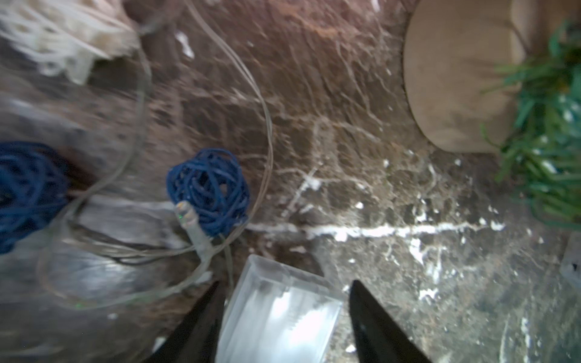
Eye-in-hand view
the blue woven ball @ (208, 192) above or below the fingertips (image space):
above
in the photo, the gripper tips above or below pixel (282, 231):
below
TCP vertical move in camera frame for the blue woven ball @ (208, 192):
up
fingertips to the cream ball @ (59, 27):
left: 3 in / up: 4 in / forward: 1 in
